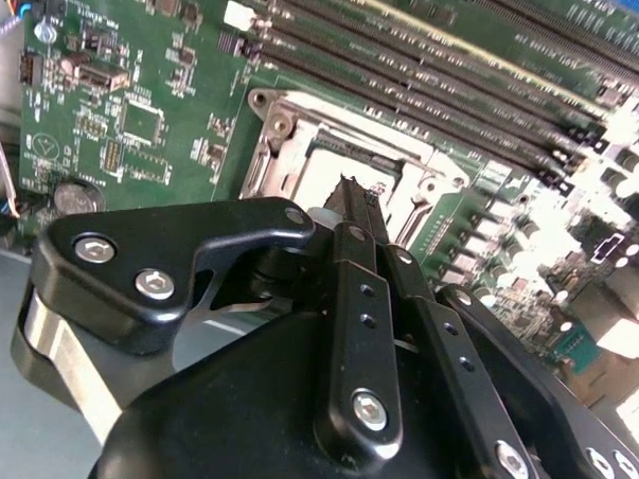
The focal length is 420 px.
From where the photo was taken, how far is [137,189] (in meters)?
0.20

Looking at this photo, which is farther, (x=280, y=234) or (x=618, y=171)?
(x=618, y=171)

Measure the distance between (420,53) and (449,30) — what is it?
0.01 m

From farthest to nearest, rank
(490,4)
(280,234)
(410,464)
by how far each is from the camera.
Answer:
(490,4)
(280,234)
(410,464)

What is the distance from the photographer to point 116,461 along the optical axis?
5.1 cm

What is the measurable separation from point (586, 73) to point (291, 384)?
0.17 meters

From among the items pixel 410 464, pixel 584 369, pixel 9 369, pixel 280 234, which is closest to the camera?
pixel 410 464

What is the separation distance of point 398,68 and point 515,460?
0.14 metres

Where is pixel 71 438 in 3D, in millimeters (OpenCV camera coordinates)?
(-93, 74, 157)

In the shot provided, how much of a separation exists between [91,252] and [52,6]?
5.40 inches

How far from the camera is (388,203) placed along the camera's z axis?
0.19 metres

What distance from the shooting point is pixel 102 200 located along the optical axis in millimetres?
200

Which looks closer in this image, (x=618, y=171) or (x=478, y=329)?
(x=478, y=329)

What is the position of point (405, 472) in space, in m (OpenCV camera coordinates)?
(0.013, 0.036, 0.065)

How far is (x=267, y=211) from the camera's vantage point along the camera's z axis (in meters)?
0.11

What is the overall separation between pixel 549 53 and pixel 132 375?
0.18 metres

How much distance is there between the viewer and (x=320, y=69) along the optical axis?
162 millimetres

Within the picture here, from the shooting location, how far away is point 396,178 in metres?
0.18

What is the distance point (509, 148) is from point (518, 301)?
8.8cm

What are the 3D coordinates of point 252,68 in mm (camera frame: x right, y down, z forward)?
(-27, -69, 168)

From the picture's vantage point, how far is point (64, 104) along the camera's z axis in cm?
17.9

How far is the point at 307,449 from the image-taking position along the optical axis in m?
0.06

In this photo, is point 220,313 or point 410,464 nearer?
point 410,464
